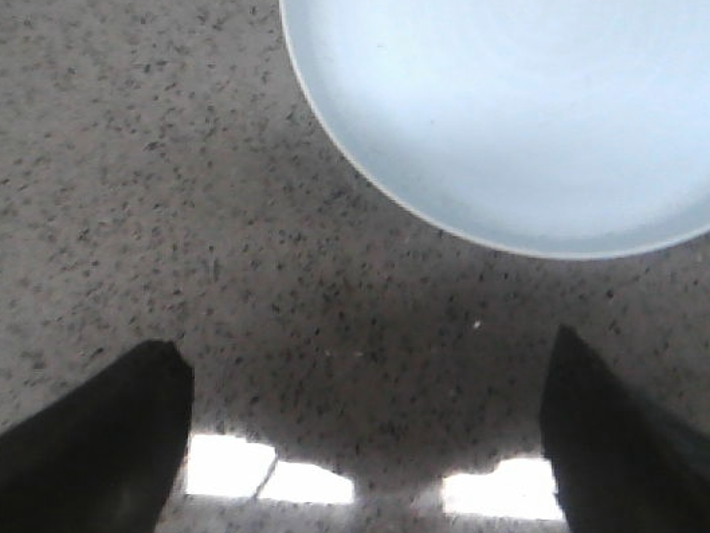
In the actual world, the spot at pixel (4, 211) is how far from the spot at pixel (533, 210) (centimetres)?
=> 18.1 centimetres
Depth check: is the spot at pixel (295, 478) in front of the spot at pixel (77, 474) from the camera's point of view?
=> no
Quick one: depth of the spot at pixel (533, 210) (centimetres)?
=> 21.7 centimetres
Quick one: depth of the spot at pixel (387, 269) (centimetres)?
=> 22.0 centimetres
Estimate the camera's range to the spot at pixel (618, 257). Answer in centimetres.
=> 21.5 centimetres
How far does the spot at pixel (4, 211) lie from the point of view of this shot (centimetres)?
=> 23.1 centimetres
